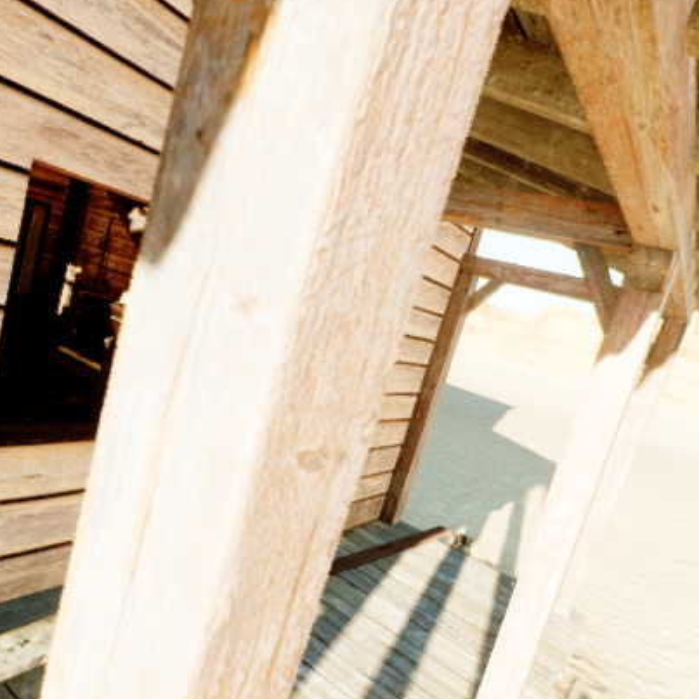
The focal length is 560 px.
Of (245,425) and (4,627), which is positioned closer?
(245,425)

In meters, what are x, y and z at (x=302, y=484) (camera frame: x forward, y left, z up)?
(0.46, 0.04, -0.12)

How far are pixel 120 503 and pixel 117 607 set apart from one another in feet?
0.30

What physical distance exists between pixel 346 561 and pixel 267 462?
4.38 m

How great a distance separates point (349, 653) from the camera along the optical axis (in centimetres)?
331

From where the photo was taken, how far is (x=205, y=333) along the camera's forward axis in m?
0.42

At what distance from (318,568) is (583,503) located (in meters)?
2.30

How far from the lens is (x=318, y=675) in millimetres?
3013

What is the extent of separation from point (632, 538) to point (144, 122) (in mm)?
10001

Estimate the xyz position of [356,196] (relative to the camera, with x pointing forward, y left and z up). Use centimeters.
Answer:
(40, 0, 11)

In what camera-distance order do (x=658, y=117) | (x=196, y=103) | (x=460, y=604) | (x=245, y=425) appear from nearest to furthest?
(x=245, y=425) < (x=196, y=103) < (x=658, y=117) < (x=460, y=604)

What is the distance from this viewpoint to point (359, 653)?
334 centimetres

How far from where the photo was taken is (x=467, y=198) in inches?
115

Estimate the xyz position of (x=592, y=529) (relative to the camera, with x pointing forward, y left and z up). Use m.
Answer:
(4.65, -2.03, -1.53)

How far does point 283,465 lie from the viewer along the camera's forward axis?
427mm

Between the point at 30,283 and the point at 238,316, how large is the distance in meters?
9.97

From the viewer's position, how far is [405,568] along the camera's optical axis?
4721 millimetres

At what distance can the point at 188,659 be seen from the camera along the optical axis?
410 mm

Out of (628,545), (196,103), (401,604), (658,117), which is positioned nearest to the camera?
(196,103)

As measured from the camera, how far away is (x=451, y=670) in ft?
11.3

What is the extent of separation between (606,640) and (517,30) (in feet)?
18.5

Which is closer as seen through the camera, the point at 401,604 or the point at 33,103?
the point at 33,103

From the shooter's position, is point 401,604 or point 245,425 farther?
point 401,604
